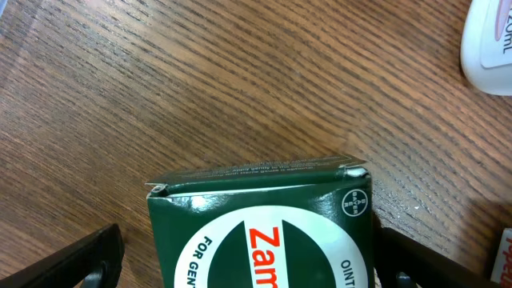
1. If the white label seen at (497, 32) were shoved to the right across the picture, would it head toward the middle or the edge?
the edge
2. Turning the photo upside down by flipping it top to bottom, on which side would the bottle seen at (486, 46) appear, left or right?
right
